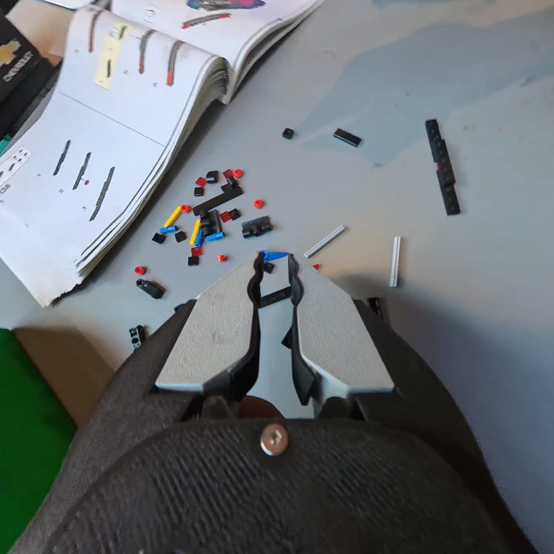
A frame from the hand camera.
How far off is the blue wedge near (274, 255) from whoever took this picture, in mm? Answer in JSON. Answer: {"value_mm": 188}
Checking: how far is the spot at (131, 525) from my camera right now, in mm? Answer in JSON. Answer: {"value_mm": 39}
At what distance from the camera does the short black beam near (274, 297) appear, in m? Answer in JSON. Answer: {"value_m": 0.181}
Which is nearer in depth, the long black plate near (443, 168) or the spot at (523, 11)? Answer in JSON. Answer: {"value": "long black plate near (443, 168)"}
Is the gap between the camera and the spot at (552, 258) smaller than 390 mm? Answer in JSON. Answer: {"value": true}
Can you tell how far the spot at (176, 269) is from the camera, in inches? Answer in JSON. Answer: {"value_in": 8.0}
